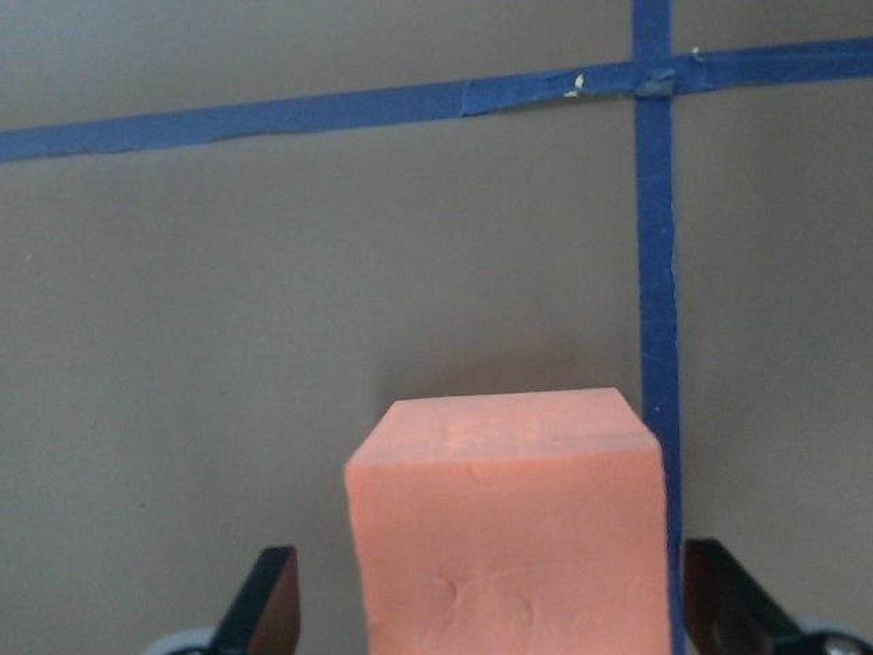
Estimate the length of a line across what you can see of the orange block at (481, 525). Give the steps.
Actual size ≈ 6.0 cm
Endpoints: (354, 530), (664, 520)
Size in pixels = √((664 − 354)² + (530 − 520)²) = 310 px
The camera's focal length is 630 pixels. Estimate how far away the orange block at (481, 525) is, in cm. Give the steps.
Distance from the camera = focal length × actual size ÷ size in pixels = 630 × 6.0 ÷ 310 = 12.2 cm
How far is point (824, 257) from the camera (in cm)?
16.8
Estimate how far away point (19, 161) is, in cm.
19.0
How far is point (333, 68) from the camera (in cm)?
17.7
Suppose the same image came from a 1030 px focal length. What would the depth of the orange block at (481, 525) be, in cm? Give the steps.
Distance from the camera = focal length × actual size ÷ size in pixels = 1030 × 6.0 ÷ 310 = 19.9 cm
